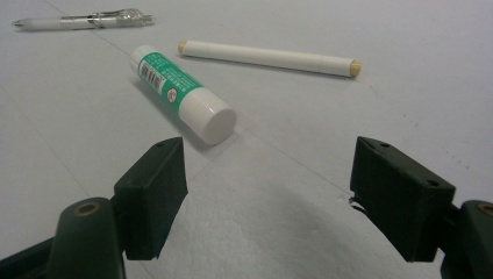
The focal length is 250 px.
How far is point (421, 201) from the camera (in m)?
0.065
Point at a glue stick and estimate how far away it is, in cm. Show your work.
Pixel: (206, 113)
Opposite edges: (169, 105), (194, 79)
Size in pixels = sqrt((194 - 169)^2 + (105 - 79)^2) = 36 px
Real size ≈ 2.2 cm
Distance from the camera = focal length * real size / size in pixels = 250 * 2.2 / 36 = 15.3 cm
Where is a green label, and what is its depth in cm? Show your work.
Pixel: (159, 72)
Opposite edges: (155, 91), (177, 66)
Size in pixels = sqrt((177 - 155)^2 + (91 - 66)^2) = 33 px
Real size ≈ 2.2 cm
Distance from the camera = focal length * real size / size in pixels = 250 * 2.2 / 33 = 16.7 cm
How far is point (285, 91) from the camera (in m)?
0.184
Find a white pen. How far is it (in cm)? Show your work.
Pixel: (307, 62)
Opposite edges: (178, 45), (359, 69)
Size in pixels = sqrt((359 - 178)^2 + (69 - 45)^2) = 183 px
Real size ≈ 14.4 cm
Distance from the camera = focal length * real size / size in pixels = 250 * 14.4 / 183 = 19.7 cm
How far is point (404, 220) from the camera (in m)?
0.071
